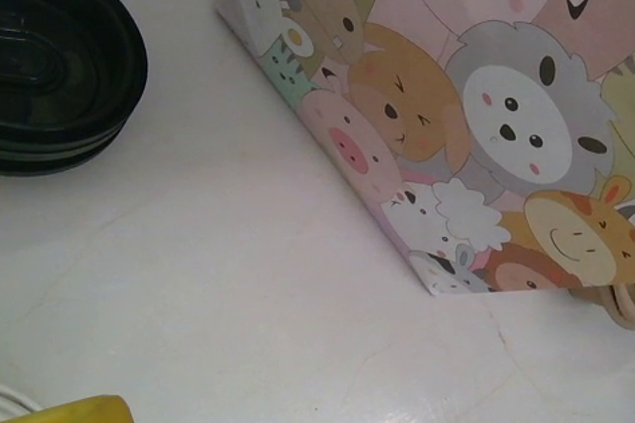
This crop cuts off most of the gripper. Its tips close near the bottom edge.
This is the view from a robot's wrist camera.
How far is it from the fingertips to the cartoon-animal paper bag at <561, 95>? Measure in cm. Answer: 12.9 centimetres
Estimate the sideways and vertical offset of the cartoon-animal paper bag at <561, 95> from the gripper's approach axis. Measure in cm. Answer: Right by 5.7 centimetres; up by 3.4 centimetres
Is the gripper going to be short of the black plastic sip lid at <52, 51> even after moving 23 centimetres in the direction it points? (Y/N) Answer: N
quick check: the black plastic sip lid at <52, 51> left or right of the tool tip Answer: Left
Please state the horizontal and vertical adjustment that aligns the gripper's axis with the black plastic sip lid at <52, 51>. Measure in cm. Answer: Left by 14.2 centimetres; up by 4.3 centimetres
